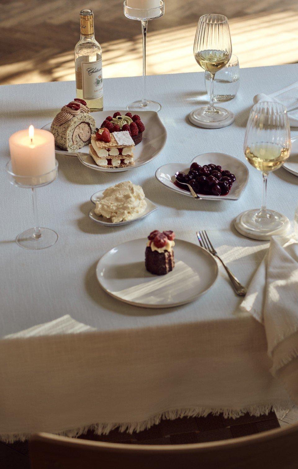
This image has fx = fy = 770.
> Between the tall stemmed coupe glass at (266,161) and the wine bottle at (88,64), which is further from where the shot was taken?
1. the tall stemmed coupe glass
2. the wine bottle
2. the wine bottle
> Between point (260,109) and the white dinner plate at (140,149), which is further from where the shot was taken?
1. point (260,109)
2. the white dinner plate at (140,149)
2. the white dinner plate at (140,149)
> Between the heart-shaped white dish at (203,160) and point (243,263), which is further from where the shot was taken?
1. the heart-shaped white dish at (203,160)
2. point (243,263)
1. the heart-shaped white dish at (203,160)
